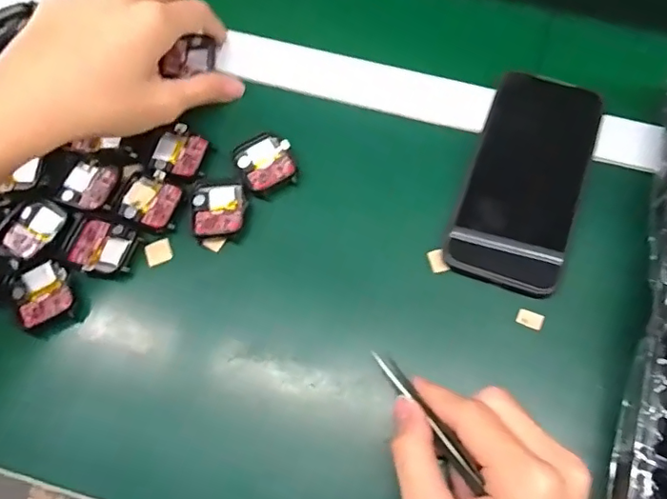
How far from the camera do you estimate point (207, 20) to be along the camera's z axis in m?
0.401

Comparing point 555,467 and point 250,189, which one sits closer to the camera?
point 555,467

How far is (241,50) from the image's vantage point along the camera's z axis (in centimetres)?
43.3

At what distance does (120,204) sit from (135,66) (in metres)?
0.093

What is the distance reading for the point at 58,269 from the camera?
36.8 cm

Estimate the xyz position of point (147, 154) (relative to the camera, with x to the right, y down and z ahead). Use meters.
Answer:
(-0.129, -0.067, 0.397)

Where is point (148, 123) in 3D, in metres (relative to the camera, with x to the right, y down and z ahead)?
(-0.118, -0.082, 0.365)

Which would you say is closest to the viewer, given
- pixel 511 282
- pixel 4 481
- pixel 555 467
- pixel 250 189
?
pixel 555 467

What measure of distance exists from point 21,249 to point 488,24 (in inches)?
16.69

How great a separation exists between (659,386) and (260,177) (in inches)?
11.00

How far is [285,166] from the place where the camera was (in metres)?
0.381

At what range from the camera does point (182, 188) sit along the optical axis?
1.251 ft

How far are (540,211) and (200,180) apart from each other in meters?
0.250

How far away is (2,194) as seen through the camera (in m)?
0.388

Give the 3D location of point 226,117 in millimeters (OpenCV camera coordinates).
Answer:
(-77, -98, 408)

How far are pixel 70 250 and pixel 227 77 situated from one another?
0.160 m

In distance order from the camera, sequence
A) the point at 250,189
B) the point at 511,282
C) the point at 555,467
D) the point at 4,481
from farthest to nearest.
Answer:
the point at 4,481 > the point at 250,189 > the point at 511,282 > the point at 555,467

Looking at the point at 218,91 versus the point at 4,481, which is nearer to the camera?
the point at 218,91

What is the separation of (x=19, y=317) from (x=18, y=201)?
83 mm

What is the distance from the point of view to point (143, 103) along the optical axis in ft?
1.163

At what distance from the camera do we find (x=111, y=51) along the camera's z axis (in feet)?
1.083

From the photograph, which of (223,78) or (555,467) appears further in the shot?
(223,78)

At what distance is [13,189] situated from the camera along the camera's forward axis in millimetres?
384
